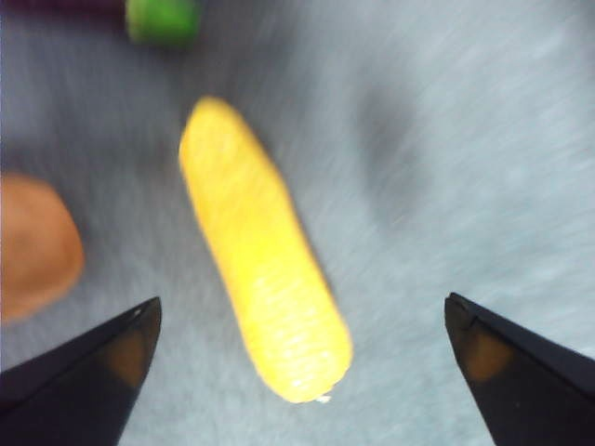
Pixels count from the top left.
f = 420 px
To increase the gap between the yellow corn cob at (265, 251) and the brown potato at (33, 243) by moving only the yellow corn cob at (265, 251), do I sweep it right or left in the image?
1. right
2. left
Answer:
1
If the yellow corn cob at (265, 251) were mistakenly moved to exactly where the brown potato at (33, 243) is, would it shift to the left or right?
1. right
2. left
Answer:
2
